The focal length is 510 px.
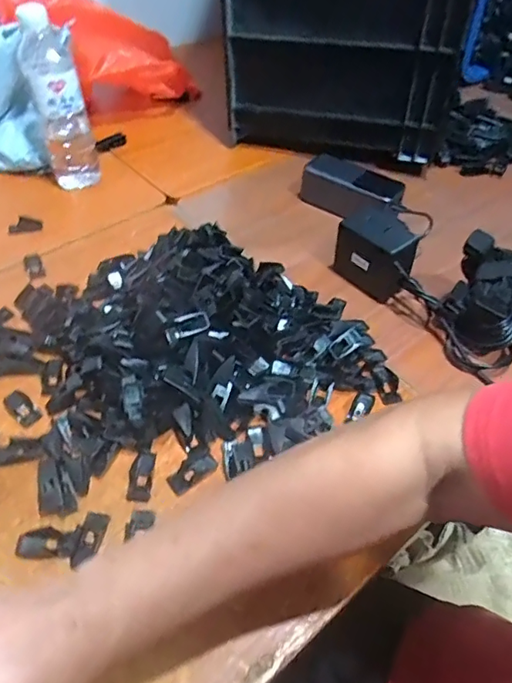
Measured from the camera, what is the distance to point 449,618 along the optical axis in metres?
0.476

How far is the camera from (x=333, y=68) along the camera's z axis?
0.708m

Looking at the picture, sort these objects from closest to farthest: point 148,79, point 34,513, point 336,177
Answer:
point 34,513 → point 336,177 → point 148,79

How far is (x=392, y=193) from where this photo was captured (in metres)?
0.647

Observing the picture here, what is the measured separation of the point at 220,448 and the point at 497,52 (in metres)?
1.087

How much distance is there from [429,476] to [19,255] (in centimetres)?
52.8

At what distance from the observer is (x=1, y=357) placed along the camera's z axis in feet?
1.621

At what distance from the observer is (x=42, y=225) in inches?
25.99

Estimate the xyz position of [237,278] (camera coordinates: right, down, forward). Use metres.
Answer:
(-0.020, -0.065, 0.527)

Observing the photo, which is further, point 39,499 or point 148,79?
point 148,79

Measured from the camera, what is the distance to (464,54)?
3.274 ft

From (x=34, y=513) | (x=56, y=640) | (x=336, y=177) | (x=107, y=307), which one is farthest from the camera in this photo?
(x=336, y=177)

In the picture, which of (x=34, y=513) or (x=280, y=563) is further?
(x=34, y=513)

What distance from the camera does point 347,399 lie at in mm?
474

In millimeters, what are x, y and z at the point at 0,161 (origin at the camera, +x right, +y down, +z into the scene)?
(-364, -256, 726)

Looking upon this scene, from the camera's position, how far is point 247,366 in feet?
1.549

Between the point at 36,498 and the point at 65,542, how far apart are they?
0.148 feet

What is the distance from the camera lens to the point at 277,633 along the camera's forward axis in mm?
345

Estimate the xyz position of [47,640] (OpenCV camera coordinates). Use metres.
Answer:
(-0.109, 0.156, 0.266)

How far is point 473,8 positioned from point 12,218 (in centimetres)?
85.7

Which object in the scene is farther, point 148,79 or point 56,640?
point 148,79

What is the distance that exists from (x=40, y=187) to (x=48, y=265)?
18.2 centimetres

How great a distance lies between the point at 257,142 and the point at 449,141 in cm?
29.8
